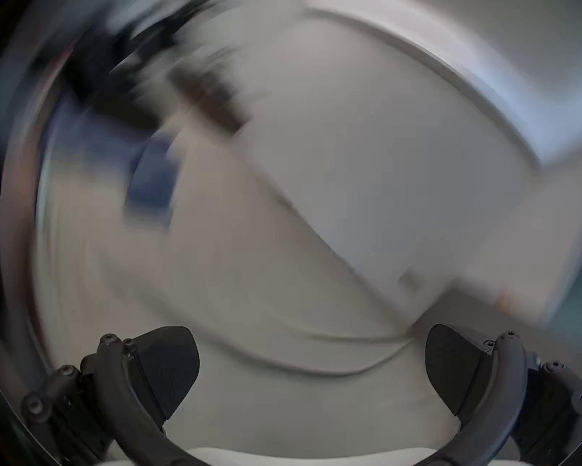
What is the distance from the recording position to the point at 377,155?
1.27 meters

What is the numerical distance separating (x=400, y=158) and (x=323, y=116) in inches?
25.62

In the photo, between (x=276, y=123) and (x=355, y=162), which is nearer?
(x=355, y=162)

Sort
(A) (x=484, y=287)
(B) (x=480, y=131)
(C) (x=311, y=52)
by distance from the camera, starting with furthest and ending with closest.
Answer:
(C) (x=311, y=52) > (B) (x=480, y=131) > (A) (x=484, y=287)

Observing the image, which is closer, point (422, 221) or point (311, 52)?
point (422, 221)

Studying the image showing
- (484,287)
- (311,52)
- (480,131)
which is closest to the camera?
(484,287)

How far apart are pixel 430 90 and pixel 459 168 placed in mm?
693

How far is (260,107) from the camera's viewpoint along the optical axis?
154.5 cm

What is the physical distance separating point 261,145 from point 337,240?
3.102ft

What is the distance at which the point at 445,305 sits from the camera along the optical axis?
105.4cm

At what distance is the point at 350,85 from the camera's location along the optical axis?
130.9 centimetres

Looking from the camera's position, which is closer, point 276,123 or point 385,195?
point 385,195

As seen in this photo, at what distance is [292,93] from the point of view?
146.0 centimetres

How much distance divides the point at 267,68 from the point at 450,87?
1654 millimetres

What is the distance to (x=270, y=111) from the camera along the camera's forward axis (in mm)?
1513

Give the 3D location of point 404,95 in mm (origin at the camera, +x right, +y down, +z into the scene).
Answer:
(844, -1070, 1175)

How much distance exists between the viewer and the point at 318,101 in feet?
4.57

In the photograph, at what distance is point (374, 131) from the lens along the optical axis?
1264 mm

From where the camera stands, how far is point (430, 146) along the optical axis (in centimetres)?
113.6

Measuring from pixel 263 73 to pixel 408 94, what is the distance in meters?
1.31

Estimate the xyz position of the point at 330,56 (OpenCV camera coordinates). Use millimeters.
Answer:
(305, -1580, 1365)

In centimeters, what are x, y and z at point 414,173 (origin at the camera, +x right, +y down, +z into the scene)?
(83.4, -41.1, 118.5)

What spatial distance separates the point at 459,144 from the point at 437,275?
97.6 centimetres
